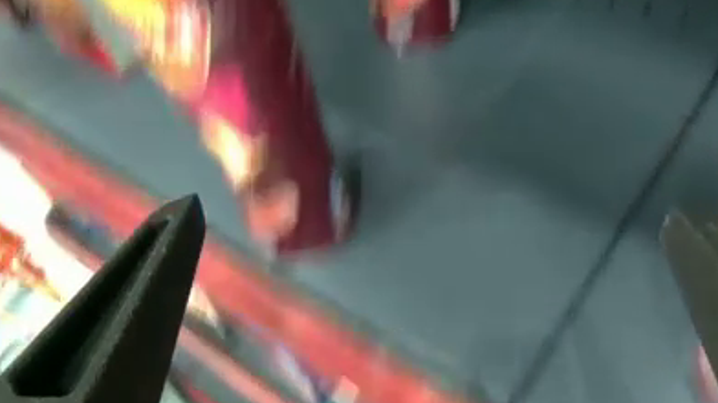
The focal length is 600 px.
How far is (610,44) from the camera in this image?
1.299 feet

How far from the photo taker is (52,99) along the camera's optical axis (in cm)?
49.5

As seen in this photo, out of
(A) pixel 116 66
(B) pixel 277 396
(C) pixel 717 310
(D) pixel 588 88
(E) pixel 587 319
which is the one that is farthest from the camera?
(B) pixel 277 396

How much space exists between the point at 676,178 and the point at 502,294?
0.398 ft

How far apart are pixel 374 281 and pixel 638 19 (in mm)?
258

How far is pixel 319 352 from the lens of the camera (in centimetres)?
33.0

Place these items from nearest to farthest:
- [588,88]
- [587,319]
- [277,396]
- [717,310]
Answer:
[717,310] < [587,319] < [588,88] < [277,396]

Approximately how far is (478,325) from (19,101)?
41.6cm

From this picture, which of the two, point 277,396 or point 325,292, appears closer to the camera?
point 325,292

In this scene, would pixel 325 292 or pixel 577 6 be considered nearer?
pixel 325 292

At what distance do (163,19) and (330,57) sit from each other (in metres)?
0.243

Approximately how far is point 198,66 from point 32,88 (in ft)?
1.148

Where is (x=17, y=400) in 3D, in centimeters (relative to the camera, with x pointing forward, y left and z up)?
(7.5, 4.2, -2.4)

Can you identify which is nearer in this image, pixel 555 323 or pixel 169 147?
pixel 555 323

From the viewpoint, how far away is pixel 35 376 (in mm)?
80

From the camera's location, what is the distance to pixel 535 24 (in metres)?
0.423

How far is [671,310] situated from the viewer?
28.0cm

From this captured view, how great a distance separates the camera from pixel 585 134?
0.358 m

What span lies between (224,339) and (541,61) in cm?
53.4

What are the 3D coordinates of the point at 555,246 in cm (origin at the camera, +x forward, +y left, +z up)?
(31.5, -10.5, -2.4)

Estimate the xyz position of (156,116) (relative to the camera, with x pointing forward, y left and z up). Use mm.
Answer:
(453, 146, 61)

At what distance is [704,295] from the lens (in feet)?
0.333

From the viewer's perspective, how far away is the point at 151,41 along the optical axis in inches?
9.04
